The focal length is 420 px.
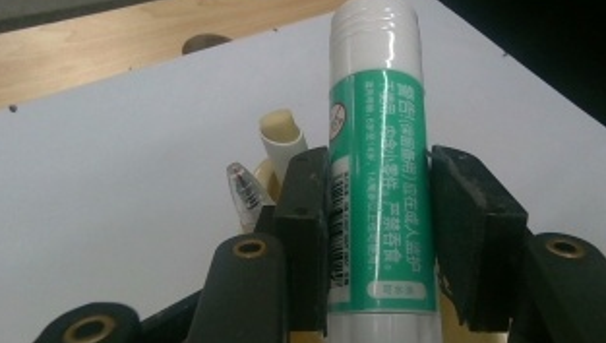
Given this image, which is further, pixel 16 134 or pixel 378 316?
pixel 16 134

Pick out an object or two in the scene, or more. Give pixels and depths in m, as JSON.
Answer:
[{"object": "green printed label", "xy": [382, 198], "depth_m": 0.086}]

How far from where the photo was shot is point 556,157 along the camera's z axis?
0.329m

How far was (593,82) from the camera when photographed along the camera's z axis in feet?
1.410

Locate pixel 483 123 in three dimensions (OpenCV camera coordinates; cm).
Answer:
(15.1, -4.1, 34.1)

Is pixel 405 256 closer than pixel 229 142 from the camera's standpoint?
Yes

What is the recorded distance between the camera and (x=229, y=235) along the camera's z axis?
24.1 cm

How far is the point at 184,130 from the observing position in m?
0.283

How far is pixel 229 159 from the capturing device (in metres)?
0.274

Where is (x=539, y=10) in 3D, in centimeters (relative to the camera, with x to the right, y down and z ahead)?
(26.8, -18.3, 45.6)

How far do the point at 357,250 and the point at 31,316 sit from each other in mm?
185

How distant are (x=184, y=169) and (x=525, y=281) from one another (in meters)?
0.223

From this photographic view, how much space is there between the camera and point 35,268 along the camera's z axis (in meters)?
0.214

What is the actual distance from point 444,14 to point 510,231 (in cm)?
42.1

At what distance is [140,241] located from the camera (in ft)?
0.758

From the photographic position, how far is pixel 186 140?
278mm

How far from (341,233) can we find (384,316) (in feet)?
0.062

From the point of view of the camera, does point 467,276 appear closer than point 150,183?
Yes
